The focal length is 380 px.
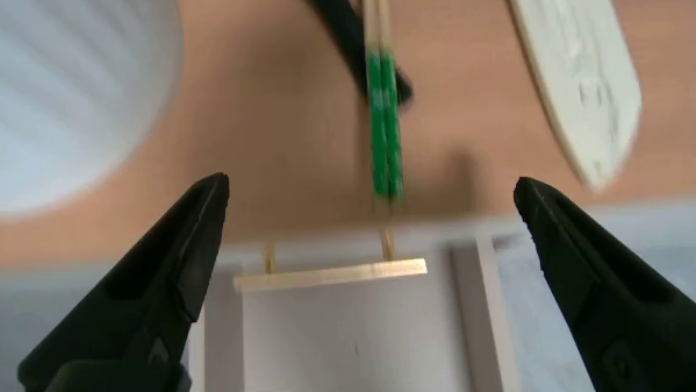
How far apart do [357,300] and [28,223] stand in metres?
0.432

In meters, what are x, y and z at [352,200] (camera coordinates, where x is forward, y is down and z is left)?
(0.198, 0.002, -0.002)

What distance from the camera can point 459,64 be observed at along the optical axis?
0.217 metres

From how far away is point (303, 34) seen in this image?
0.743 ft

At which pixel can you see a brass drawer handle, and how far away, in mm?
(330, 273), 312 mm

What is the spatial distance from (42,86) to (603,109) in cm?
25.2

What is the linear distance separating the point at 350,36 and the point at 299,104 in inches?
1.93

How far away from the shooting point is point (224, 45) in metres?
0.225

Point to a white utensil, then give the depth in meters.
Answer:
(581,82), 0.199 meters

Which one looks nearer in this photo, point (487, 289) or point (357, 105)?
point (357, 105)

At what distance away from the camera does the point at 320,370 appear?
21.25 inches

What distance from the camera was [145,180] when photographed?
7.98 inches

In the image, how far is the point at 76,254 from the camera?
19.6 centimetres

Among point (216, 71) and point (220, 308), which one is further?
point (220, 308)

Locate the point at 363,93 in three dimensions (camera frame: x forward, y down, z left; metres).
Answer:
(0.214, -0.057, -0.008)

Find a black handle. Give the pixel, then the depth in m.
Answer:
(348,34), 0.218 m

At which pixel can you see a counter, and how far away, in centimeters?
[267, 162], 20.5 centimeters

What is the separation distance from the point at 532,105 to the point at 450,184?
6.4cm

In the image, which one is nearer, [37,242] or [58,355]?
[58,355]

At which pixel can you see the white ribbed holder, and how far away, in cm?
[57, 92], 14.5 cm

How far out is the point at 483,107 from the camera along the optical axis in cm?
20.7

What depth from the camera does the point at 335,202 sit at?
0.649ft
